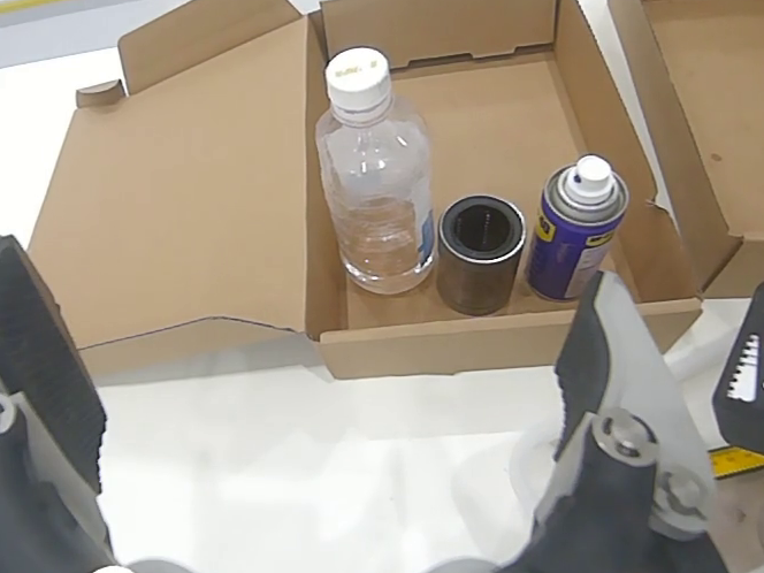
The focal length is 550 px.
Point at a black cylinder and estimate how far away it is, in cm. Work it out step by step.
Pixel: (481, 251)
Opposite edges: (439, 252), (520, 258)
Span in the image = √((520 - 439)² + (258 - 252)²) = 81 px
Real span ≈ 4.6 cm
Depth = focal length · real span / span in the image = 550 · 4.6 / 81 = 31.2 cm
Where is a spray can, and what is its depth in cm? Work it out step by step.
Pixel: (577, 228)
Opposite edges: (538, 213), (610, 244)
Span in the image = √((610 - 538)² + (244 - 213)²) = 78 px
Real span ≈ 4.3 cm
Depth = focal length · real span / span in the image = 550 · 4.3 / 78 = 30.3 cm
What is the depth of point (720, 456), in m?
0.293
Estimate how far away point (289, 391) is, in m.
0.370
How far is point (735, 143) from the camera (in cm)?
40.4
